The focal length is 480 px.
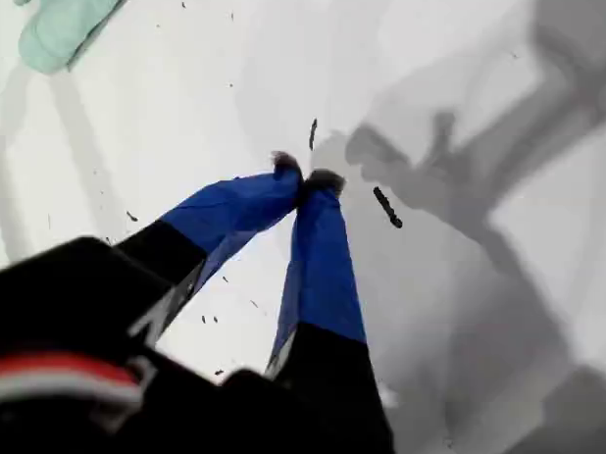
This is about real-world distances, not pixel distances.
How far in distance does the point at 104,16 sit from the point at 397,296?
26.0cm

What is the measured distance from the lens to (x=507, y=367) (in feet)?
0.537

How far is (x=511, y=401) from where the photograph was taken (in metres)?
0.164

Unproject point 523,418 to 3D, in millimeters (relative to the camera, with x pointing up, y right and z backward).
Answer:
(-64, 74, -163)

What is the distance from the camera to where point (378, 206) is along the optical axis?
0.610 ft

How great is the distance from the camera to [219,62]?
235 mm

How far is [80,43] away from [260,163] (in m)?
0.191

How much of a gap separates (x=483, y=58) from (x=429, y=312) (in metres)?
0.089

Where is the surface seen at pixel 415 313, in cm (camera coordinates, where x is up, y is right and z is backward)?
(-3.3, 4.2, -18.2)

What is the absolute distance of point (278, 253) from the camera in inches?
8.61

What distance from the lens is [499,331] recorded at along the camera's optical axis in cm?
16.3

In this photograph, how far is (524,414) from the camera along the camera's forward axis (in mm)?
162

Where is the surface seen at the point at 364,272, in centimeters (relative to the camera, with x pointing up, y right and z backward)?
(-1.8, 2.5, -19.4)

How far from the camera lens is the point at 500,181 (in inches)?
6.12

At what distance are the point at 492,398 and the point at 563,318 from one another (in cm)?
3.9

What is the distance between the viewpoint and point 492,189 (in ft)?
0.517
